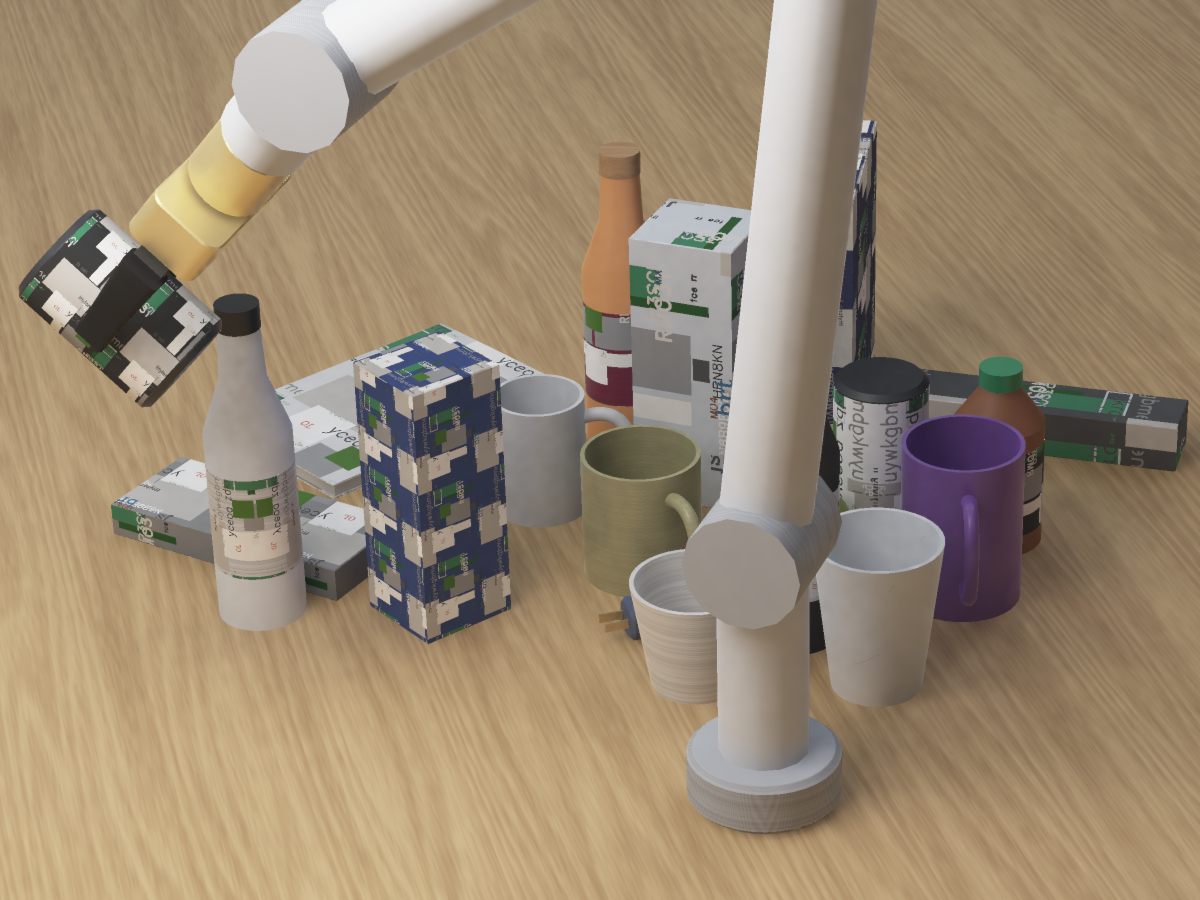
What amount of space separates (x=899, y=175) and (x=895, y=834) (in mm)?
1002

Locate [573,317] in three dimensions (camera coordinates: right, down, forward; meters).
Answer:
(-0.021, -0.106, 2.665)

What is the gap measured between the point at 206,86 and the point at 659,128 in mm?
444

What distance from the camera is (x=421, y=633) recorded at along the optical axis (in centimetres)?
222.9

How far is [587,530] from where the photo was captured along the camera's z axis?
2276 millimetres

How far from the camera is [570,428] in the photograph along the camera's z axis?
92.03 inches

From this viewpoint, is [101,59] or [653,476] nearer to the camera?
[653,476]

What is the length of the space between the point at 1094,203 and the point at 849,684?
82.2cm

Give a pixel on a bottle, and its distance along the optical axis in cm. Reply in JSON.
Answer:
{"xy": [251, 481], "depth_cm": 219.6}

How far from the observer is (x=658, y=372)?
2347 mm

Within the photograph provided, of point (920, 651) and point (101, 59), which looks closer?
point (920, 651)

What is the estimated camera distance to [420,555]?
2.197m

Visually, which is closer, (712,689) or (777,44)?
(777,44)

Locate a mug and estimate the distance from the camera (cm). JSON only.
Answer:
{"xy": [546, 447], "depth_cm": 233.5}

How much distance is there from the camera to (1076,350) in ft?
8.489

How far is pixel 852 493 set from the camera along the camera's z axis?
2.304m

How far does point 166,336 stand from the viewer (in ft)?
6.709

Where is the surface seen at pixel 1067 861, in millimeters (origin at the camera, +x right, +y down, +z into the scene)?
(279, 246, 1987)

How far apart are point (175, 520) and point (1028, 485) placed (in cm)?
59.5
